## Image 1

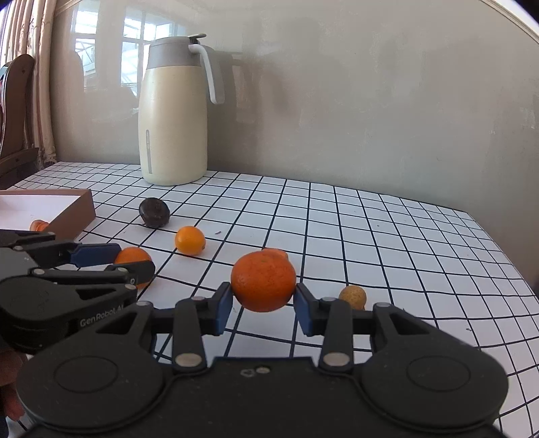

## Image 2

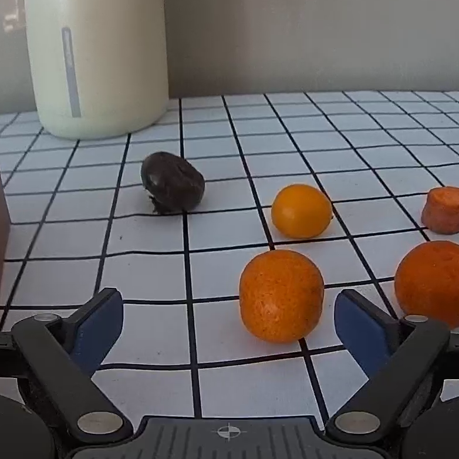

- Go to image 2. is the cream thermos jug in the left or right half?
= left
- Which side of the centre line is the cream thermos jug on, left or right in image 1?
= left
